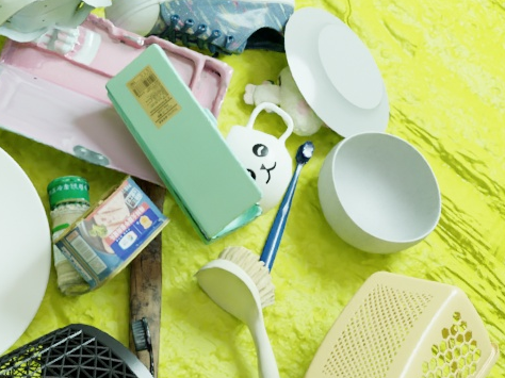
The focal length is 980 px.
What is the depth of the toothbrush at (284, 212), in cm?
103.2
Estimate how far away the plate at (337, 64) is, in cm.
111.1
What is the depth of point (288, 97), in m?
1.066
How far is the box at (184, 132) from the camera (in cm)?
91.4
